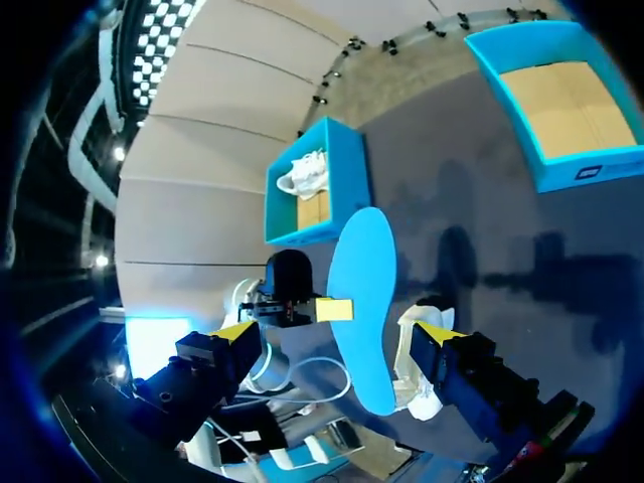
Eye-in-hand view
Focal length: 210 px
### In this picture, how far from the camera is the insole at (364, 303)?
Roughly 206 millimetres

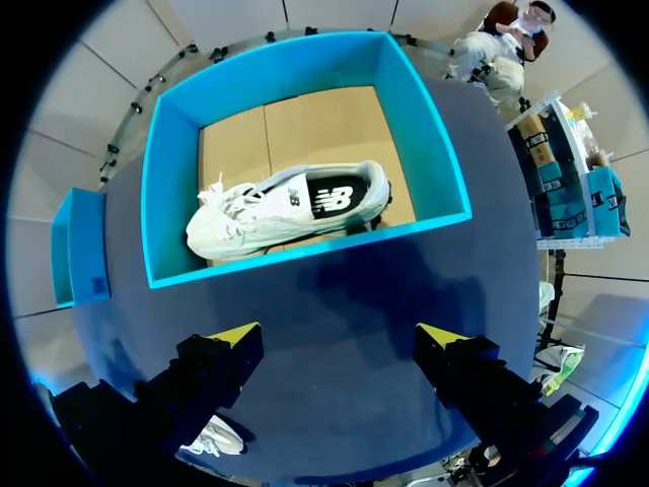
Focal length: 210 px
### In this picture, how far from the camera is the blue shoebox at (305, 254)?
Roughly 182 millimetres

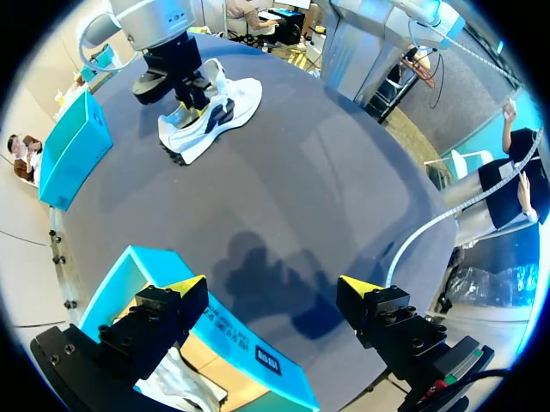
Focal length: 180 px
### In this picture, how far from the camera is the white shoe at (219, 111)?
Roughly 327 millimetres

